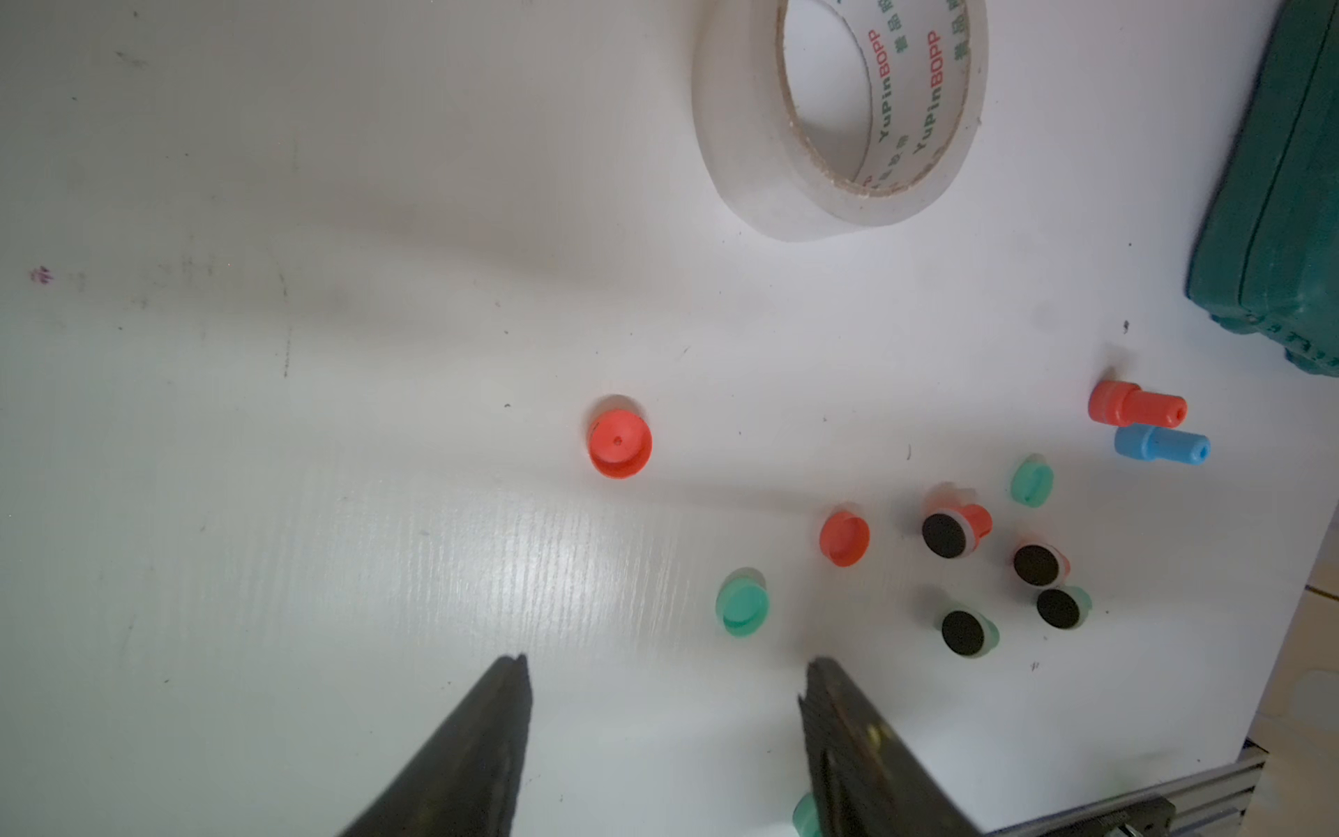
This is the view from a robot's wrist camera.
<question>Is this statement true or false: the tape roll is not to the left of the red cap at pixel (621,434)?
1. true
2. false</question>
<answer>1</answer>
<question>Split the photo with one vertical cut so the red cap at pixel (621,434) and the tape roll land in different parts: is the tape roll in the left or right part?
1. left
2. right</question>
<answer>2</answer>
